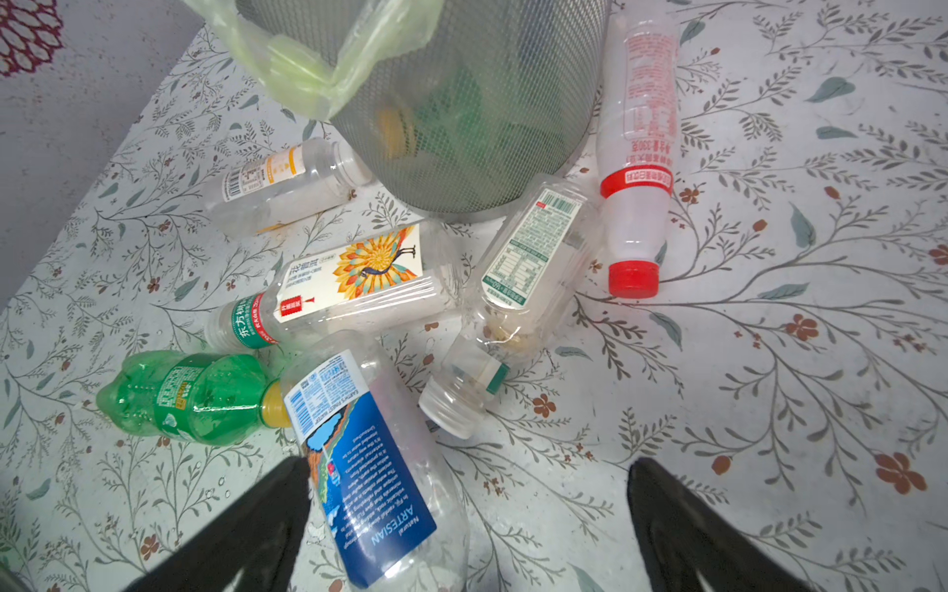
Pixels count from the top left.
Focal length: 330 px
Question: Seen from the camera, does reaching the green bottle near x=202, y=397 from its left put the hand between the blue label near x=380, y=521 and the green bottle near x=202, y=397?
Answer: No.

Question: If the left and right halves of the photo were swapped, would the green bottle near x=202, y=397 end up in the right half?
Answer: Yes.

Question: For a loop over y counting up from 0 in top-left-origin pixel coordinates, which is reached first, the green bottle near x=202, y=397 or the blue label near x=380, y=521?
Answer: The green bottle.

